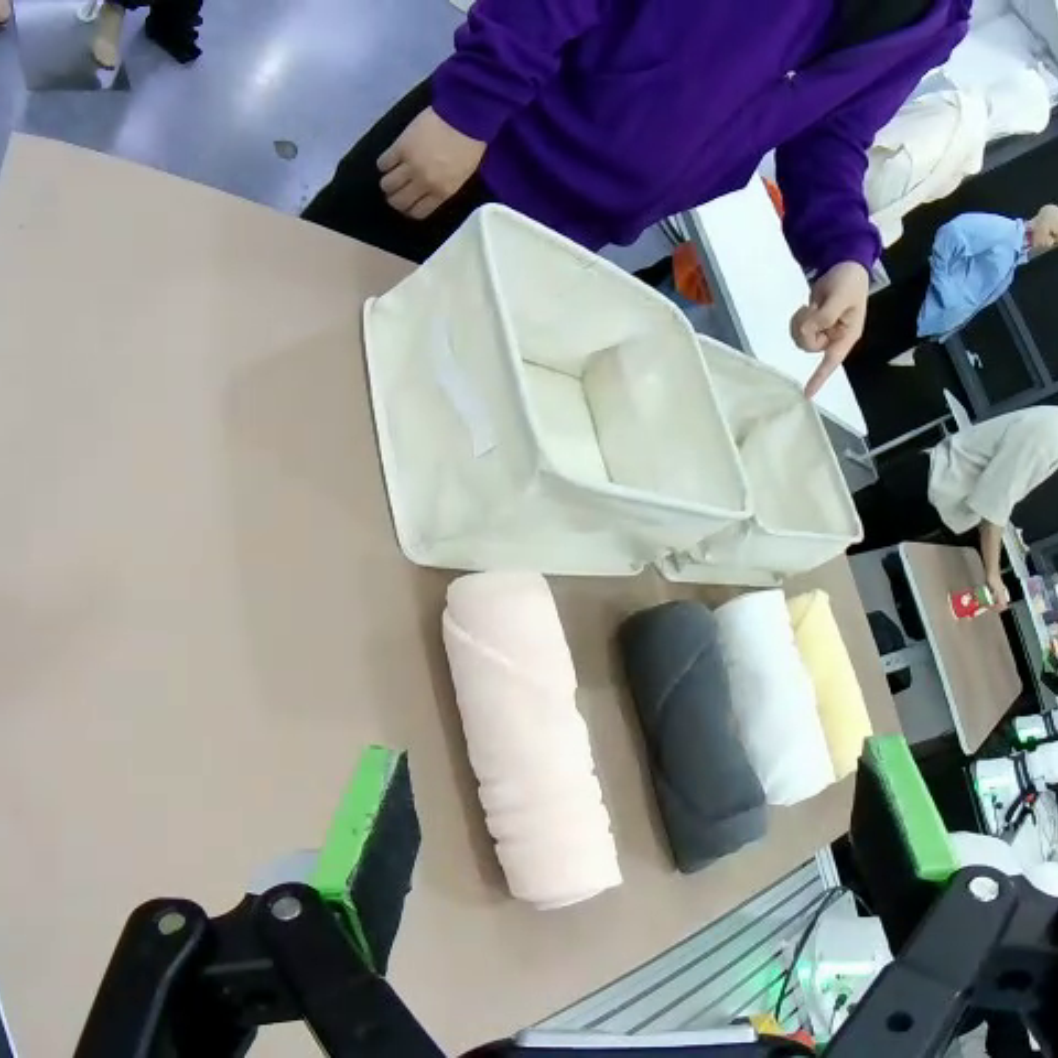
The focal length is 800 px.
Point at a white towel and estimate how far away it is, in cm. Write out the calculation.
Position in the image: (770, 684)
Opposite edges: (745, 595), (801, 799)
Span in the image = sqrt((801 - 745)^2 + (799 - 595)^2) = 212 px
Real span ≈ 20.6 cm
Depth = focal length * real span / span in the image = 800 * 20.6 / 212 = 77.7 cm
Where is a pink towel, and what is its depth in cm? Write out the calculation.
Position in the image: (505, 644)
Opposite edges: (490, 575), (566, 905)
Span in the image = sqrt((566 - 490)^2 + (905 - 575)^2) = 339 px
Real span ≈ 21.4 cm
Depth = focal length * real span / span in the image = 800 * 21.4 / 339 = 50.5 cm
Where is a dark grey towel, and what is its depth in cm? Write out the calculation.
Position in the image: (706, 783)
Opposite edges: (657, 606), (726, 854)
Span in the image = sqrt((726 - 657)^2 + (854 - 606)^2) = 257 px
Real span ≈ 20.9 cm
Depth = focal length * real span / span in the image = 800 * 20.9 / 257 = 65.1 cm
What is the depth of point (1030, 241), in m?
2.966
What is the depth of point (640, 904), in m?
0.572
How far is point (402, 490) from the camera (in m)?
0.533
